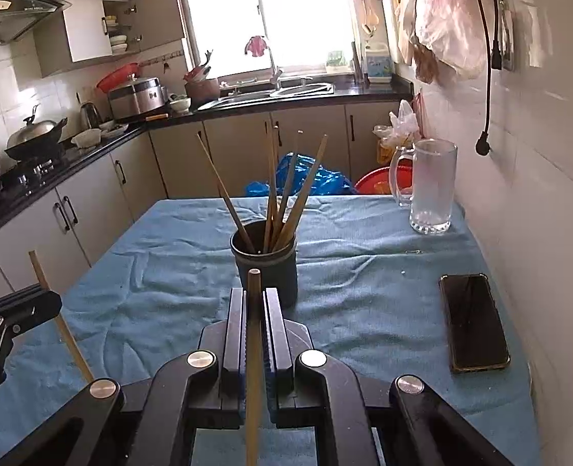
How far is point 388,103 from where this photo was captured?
52.68 inches

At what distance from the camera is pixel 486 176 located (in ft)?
2.10

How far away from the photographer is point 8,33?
82.5 centimetres

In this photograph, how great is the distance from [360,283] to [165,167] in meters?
1.57

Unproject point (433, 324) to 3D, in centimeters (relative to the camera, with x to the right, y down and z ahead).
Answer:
(18.9, 11.7, 35.7)

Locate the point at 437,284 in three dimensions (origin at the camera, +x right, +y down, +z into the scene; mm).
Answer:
(220, 76, 414)

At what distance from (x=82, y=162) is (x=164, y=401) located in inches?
55.08

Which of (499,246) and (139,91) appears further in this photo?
(139,91)

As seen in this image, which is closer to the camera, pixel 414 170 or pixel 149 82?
pixel 414 170

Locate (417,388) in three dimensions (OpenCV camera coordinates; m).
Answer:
(0.037, 0.042, 0.073)

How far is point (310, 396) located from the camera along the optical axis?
0.241 feet

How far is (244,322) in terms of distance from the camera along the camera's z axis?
0.326ft

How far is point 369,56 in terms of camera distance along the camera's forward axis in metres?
1.58

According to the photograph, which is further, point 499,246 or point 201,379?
point 499,246

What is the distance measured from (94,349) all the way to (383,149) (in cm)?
122.5

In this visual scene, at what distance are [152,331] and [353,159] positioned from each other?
1336 millimetres

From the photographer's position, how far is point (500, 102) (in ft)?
1.67

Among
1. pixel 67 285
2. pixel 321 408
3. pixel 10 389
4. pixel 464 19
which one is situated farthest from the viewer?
pixel 67 285

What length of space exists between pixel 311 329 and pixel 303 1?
2.02m

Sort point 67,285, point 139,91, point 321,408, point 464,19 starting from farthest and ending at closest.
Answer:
point 139,91 → point 67,285 → point 464,19 → point 321,408

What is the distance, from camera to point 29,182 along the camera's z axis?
0.96 meters

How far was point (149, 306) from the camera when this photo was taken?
0.43 m

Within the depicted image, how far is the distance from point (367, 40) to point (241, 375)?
1.91 metres
